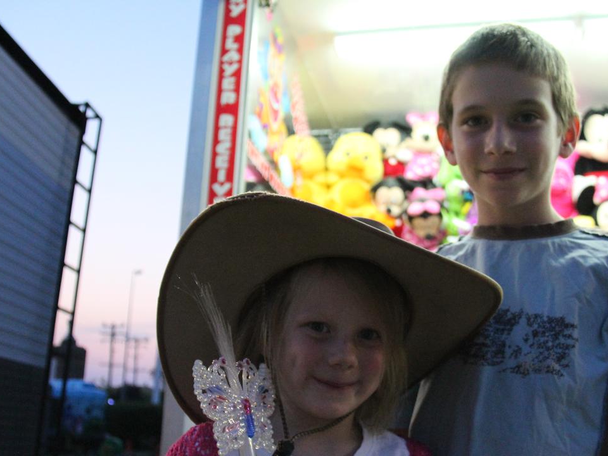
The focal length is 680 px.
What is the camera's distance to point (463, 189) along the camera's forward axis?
417cm

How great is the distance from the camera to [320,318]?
110cm

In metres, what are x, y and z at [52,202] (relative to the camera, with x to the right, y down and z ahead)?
(-0.95, -0.09, 2.63)

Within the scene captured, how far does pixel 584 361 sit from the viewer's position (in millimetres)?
1049

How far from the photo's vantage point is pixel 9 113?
2.33 m

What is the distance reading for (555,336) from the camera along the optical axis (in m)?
1.07

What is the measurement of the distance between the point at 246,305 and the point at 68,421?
10.6 metres

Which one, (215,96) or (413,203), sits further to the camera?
(413,203)

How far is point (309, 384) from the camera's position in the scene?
3.50 ft

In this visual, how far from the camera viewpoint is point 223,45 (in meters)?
2.94

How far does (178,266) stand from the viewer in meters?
1.12

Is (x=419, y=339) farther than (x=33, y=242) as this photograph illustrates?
No

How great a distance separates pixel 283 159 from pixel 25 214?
1621 millimetres

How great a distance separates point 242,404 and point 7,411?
66.5 inches

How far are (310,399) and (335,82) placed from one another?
3.57m

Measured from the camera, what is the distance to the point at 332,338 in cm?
109

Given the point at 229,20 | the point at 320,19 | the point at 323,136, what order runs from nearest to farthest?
1. the point at 229,20
2. the point at 320,19
3. the point at 323,136

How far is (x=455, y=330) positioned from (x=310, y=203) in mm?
378

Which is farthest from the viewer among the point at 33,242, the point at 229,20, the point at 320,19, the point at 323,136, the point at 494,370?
the point at 323,136

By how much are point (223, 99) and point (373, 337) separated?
6.29 feet

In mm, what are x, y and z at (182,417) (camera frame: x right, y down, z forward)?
(-441, 689, 2509)

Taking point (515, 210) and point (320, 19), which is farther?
point (320, 19)

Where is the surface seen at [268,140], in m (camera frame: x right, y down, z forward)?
(-0.18, -0.44, 3.49)
